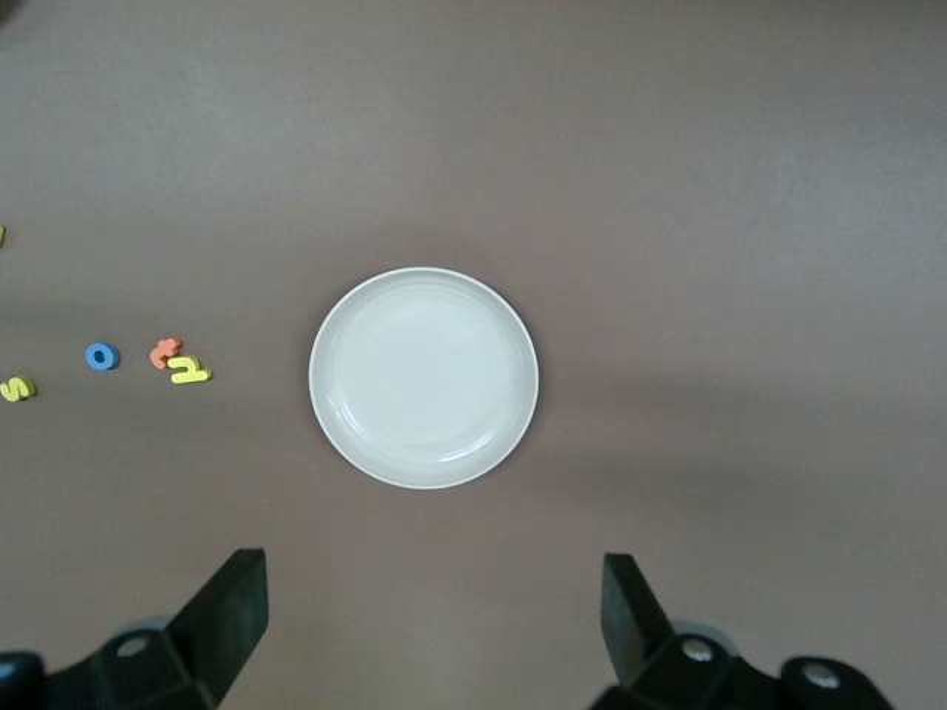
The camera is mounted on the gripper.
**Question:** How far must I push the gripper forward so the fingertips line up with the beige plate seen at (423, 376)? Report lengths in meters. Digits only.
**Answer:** 0.354

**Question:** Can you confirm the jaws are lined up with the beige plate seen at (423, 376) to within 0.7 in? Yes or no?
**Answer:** no

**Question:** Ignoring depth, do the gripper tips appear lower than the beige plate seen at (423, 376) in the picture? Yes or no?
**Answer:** yes

